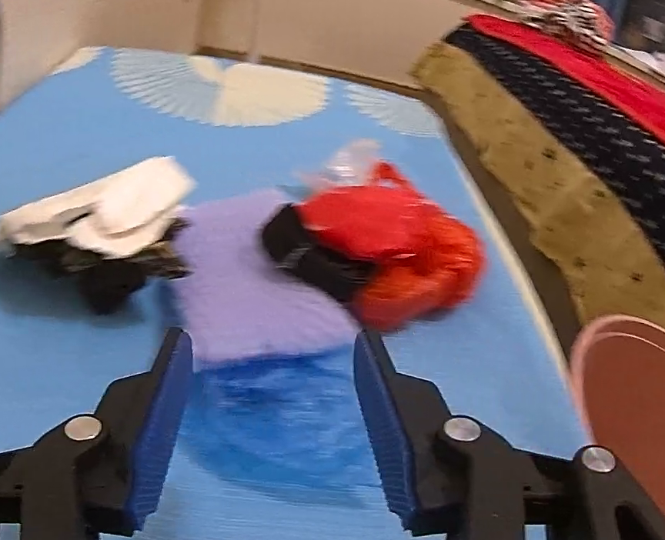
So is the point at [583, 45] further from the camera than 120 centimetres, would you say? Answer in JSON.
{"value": false}
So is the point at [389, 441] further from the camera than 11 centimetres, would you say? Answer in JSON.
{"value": false}
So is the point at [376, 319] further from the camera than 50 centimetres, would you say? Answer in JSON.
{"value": false}
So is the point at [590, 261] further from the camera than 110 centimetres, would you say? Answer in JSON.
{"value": false}
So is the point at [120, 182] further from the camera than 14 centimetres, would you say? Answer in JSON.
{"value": true}
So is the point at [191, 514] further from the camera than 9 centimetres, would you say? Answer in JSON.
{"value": true}
